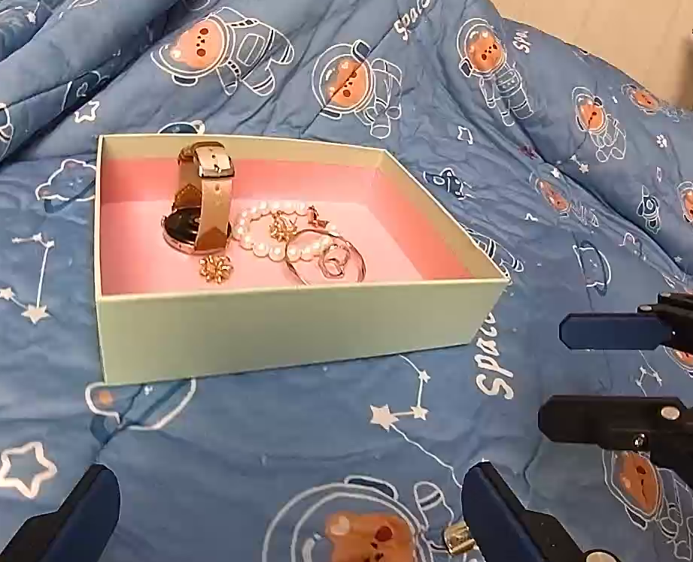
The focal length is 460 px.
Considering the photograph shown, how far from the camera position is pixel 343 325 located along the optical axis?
0.202 meters

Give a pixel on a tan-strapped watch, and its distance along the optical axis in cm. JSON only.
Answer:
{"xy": [203, 199], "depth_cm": 22.6}

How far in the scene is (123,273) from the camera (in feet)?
0.722

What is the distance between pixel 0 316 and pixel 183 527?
0.127 meters

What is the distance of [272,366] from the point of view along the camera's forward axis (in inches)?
7.91

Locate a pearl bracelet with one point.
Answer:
(271, 229)

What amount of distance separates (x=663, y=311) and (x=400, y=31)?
364 millimetres

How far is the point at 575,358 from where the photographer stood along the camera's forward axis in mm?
294

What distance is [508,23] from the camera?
22.82 inches

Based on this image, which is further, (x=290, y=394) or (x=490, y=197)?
(x=490, y=197)

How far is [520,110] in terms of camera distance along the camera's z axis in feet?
1.702

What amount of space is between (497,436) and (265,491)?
122mm

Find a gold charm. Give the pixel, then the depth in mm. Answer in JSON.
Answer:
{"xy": [216, 268], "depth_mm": 242}

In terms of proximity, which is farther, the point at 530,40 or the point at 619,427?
the point at 530,40

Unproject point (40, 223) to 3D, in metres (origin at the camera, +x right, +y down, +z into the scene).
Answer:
(-0.173, -0.038, 0.222)

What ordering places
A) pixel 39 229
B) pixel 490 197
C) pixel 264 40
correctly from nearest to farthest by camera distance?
pixel 39 229 → pixel 264 40 → pixel 490 197

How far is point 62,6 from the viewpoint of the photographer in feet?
1.020

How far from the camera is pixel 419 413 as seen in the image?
209mm

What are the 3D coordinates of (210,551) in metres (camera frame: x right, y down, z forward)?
(-0.043, 0.088, 0.128)

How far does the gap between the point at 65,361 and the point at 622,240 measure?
62.6cm

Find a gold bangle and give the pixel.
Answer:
(331,263)
